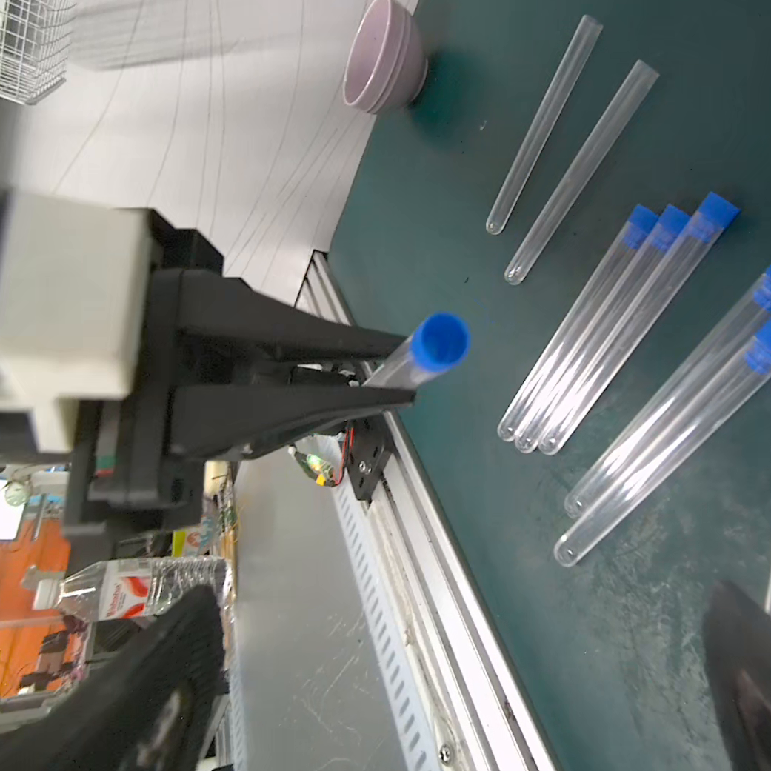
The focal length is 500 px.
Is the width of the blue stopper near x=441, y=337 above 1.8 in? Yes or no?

No.

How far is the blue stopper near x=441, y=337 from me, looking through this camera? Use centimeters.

The depth is 14.6 cm.

